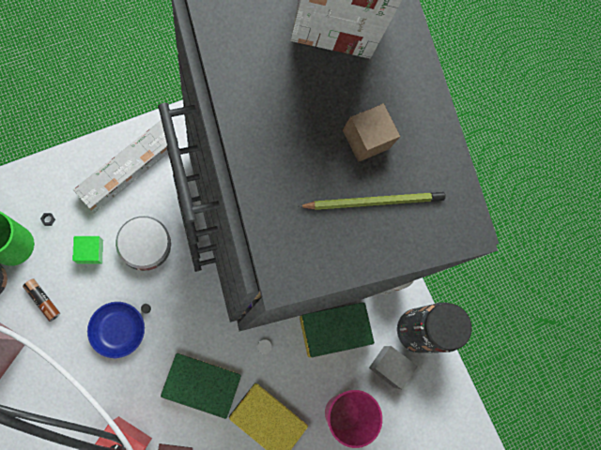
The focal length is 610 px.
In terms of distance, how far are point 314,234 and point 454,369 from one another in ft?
1.964

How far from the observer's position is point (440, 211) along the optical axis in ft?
1.815

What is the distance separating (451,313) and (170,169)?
50.7cm

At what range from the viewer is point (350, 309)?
987 mm

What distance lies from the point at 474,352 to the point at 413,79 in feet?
4.502

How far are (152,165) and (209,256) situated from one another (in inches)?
7.13

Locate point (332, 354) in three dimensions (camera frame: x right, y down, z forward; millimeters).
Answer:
(53, 212, 1003)

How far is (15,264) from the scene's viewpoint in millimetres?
956

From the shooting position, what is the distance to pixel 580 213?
75.91 inches

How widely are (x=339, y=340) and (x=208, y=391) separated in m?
0.217

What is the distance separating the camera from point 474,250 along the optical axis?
55.0cm

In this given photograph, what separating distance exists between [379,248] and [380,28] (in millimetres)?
188

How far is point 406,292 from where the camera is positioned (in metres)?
1.042

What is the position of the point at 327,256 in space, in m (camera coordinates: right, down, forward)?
(0.023, 0.027, 0.530)

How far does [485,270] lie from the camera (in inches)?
72.64

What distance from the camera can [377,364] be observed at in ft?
3.199

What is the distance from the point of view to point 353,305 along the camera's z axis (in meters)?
0.989

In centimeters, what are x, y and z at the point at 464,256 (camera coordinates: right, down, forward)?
(14.5, 2.8, 54.7)
